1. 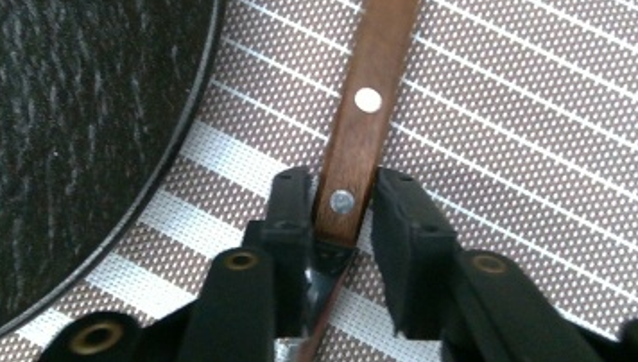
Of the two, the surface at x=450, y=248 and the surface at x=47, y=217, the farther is the surface at x=47, y=217.
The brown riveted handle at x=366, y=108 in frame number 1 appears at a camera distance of 9.0cm.
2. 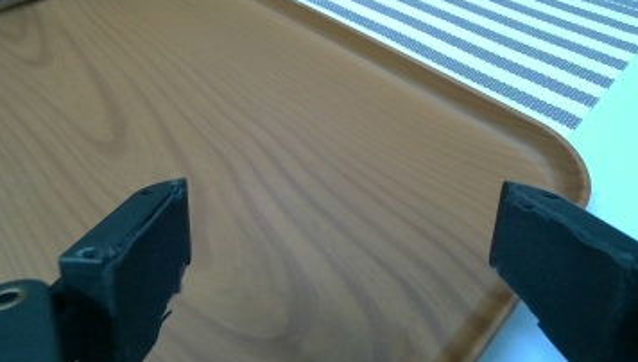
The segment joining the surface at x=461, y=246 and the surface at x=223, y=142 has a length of 11.5cm.
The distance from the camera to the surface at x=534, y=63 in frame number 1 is 11.6cm.
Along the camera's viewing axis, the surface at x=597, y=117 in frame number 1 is 11.6cm out.
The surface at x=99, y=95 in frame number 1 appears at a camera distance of 9.9cm.
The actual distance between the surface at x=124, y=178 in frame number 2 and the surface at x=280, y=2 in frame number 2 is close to 15.9cm.
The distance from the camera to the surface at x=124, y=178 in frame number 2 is 17.1cm.
